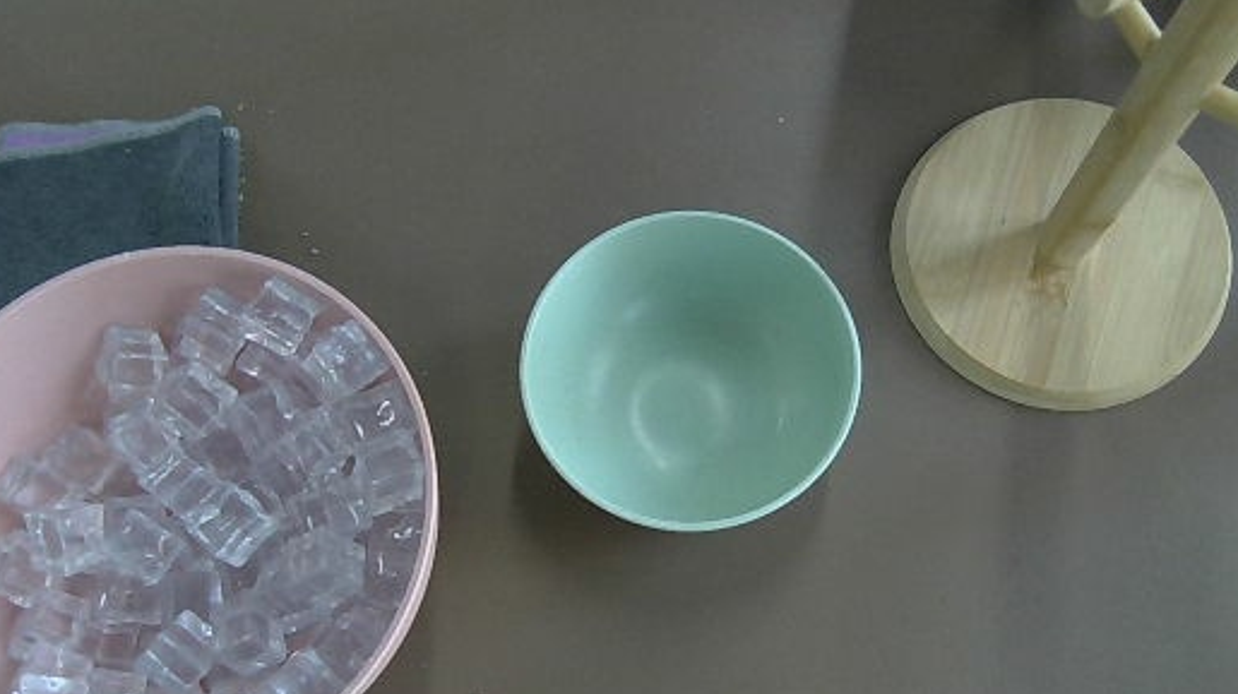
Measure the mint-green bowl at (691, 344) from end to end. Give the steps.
Actual size ≈ 13.3 cm
Edge pixels: (522, 371), (859, 371)
Apparent size = 859 - 522 = 337 px
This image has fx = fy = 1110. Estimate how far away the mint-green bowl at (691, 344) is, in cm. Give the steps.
Distance from the camera = focal length × actual size / apparent size = 1110 × 13.3 / 337 = 43.8 cm
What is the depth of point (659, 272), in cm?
47.0
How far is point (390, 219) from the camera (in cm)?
52.2
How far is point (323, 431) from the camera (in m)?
0.422
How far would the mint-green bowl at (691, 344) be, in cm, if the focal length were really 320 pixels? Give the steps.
Distance from the camera = focal length × actual size / apparent size = 320 × 13.3 / 337 = 12.6 cm
